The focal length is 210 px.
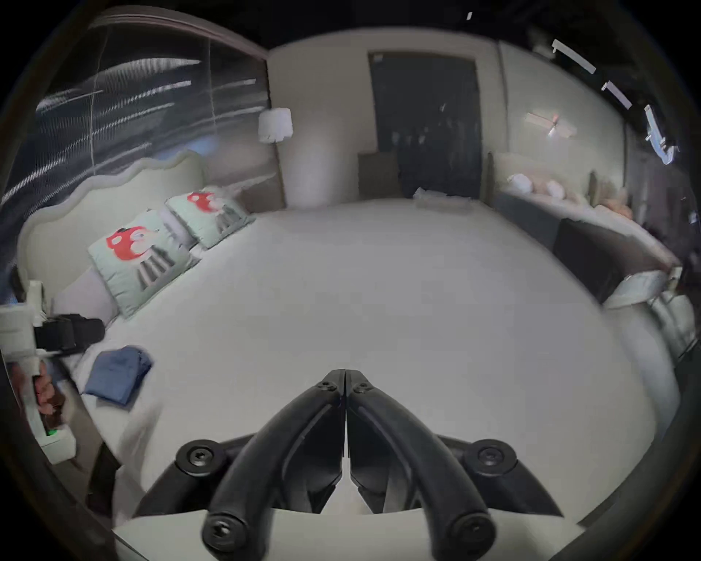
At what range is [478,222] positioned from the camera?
0.799 metres

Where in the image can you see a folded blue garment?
(117, 373)

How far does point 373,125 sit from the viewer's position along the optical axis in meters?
2.129

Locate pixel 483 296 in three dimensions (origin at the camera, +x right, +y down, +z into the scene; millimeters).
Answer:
(295, 33, 401)

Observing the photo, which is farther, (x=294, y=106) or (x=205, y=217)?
(x=294, y=106)

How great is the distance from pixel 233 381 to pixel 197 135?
1916 mm

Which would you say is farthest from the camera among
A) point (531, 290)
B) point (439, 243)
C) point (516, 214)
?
point (516, 214)

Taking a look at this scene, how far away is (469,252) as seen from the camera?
577mm

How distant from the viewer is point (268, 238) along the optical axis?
2.790ft

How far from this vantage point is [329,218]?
0.992 metres

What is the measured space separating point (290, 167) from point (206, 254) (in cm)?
223.6

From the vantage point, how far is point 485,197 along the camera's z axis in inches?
93.78

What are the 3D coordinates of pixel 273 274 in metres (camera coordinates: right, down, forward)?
(-0.223, -0.020, 0.572)

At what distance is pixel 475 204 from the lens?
1076mm

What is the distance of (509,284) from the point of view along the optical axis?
42.5 cm

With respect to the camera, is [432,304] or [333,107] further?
[333,107]

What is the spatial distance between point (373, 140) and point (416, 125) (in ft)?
1.946

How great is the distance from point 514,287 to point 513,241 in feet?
1.147
